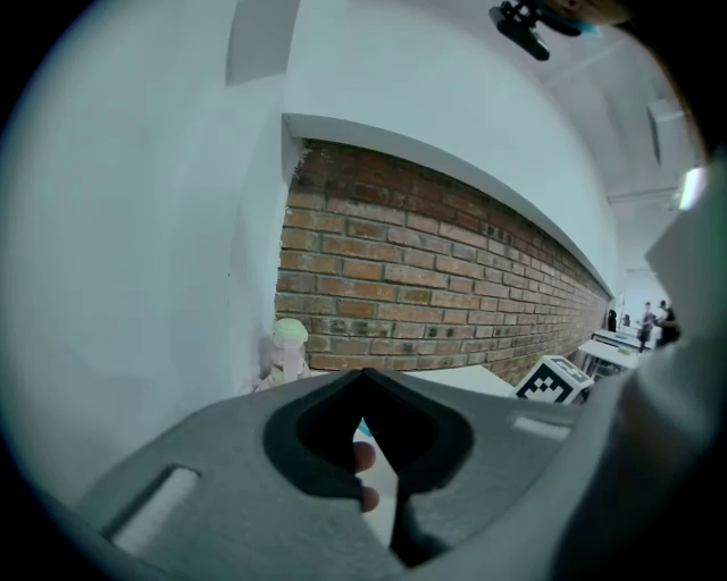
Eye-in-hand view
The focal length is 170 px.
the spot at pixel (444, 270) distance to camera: 21.6 in.
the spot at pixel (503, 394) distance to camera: 16.7 in.
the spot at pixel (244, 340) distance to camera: 12.5 in.
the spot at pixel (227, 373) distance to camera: 9.8 in.
